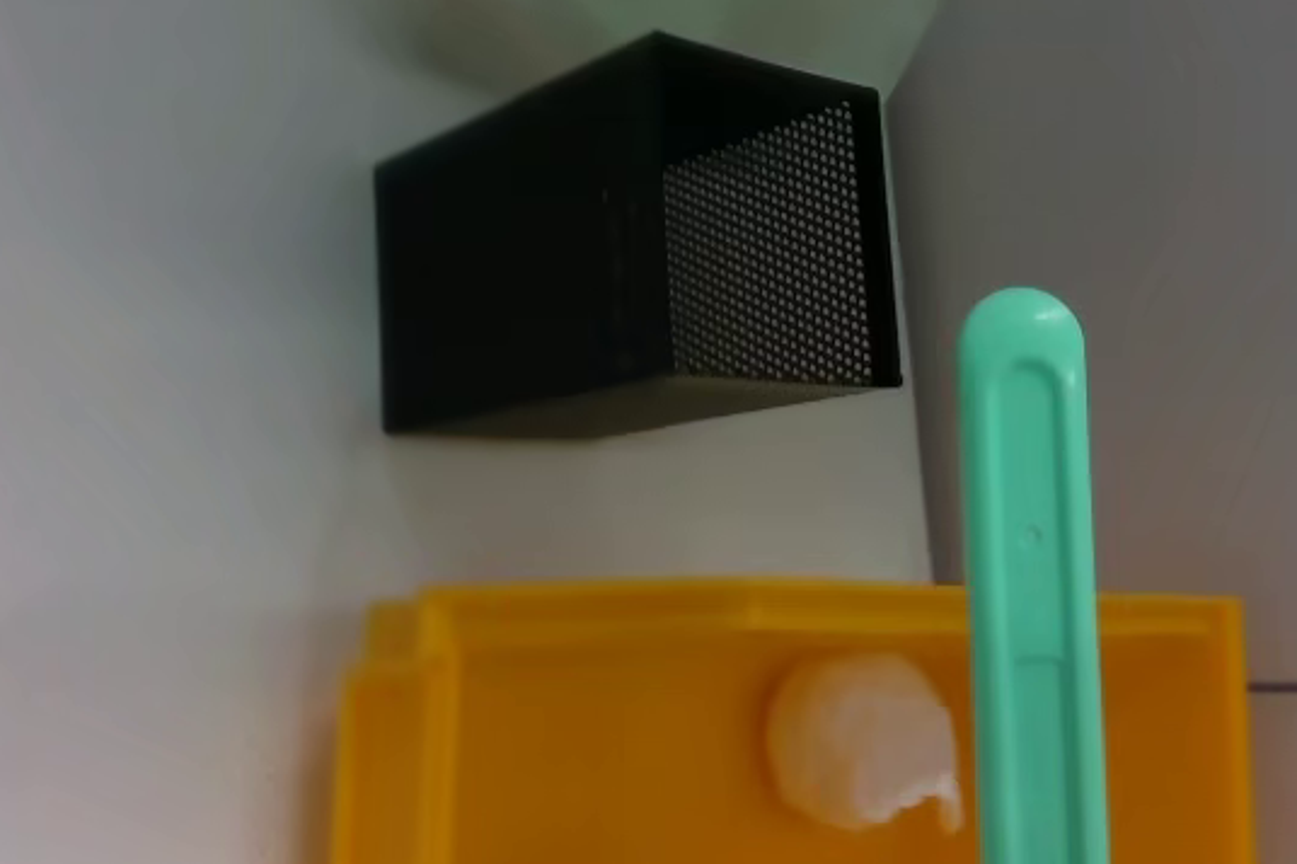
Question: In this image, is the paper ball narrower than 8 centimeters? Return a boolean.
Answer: true

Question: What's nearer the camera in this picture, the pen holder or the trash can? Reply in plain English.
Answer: The pen holder, I think.

